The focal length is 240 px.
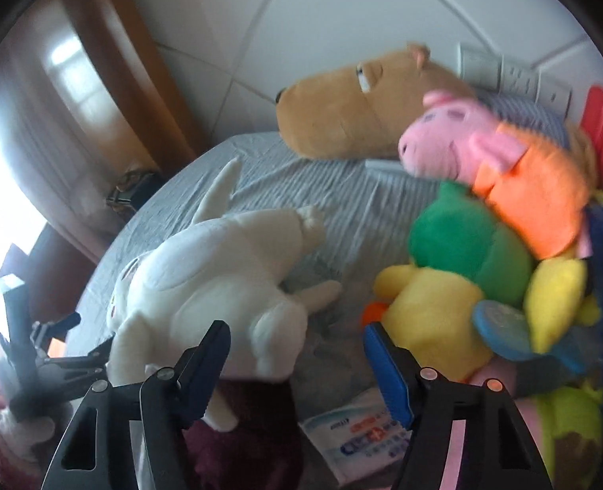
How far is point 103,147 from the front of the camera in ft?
1.892

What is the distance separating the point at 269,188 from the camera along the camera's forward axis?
0.370 meters

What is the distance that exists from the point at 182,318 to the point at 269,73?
51.1cm

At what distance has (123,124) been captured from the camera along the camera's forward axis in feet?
1.515

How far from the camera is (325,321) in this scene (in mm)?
231

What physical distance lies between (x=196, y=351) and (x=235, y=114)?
0.619m

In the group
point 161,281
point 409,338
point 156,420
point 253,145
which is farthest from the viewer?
point 253,145

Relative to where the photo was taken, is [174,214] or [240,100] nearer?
[174,214]

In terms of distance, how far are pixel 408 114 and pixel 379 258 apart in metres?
0.164

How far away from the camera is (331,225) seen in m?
0.299

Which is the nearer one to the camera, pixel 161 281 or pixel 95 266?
pixel 161 281

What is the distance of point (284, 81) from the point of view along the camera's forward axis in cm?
44.3

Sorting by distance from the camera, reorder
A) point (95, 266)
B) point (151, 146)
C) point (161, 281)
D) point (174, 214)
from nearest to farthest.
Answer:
point (161, 281) → point (174, 214) → point (151, 146) → point (95, 266)

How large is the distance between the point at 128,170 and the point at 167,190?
369mm

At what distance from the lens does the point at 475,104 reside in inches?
6.09

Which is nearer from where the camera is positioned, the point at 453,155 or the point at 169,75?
the point at 453,155

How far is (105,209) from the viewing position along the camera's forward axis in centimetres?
84.5

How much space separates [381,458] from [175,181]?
58.0cm

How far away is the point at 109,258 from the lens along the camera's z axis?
1.299ft

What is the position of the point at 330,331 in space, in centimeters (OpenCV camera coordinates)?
(2.8, 8.3, 22.3)

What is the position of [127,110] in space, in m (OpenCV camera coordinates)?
(-0.438, -0.355, 0.438)

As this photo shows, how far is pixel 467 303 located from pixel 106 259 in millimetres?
584

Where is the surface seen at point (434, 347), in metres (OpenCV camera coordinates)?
(0.073, 0.055, 0.110)
